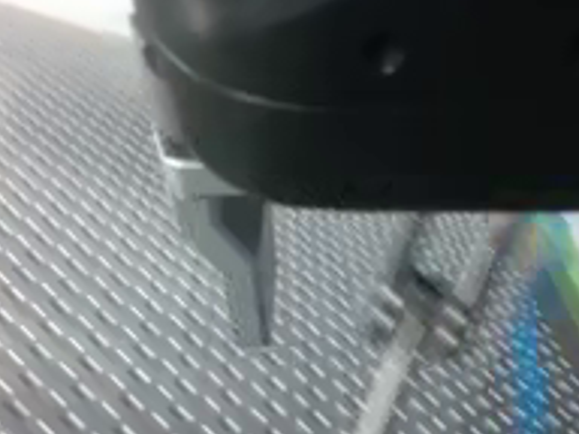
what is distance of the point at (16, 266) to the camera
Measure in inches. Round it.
17
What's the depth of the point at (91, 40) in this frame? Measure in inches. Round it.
33
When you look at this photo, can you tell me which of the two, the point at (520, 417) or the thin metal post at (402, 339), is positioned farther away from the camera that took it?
point at (520, 417)
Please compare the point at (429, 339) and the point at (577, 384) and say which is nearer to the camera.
point at (429, 339)
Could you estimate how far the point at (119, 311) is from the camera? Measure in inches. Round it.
17
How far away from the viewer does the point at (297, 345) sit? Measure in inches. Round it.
18
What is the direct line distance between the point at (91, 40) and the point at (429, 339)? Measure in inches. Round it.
26
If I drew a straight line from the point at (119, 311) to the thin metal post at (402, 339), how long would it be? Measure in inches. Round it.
8
